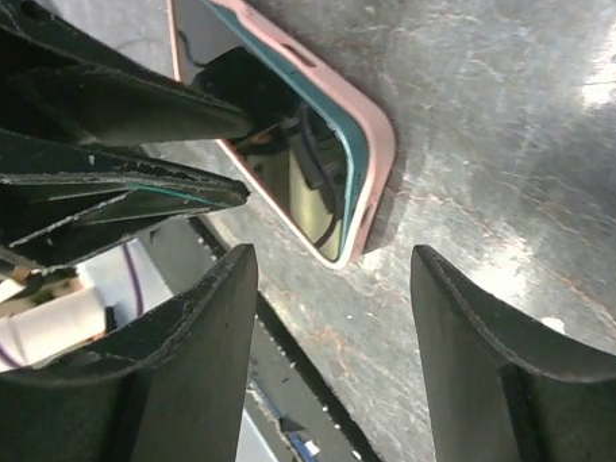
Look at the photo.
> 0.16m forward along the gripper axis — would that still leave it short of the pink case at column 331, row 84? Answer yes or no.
No
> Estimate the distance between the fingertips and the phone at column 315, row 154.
0.058m
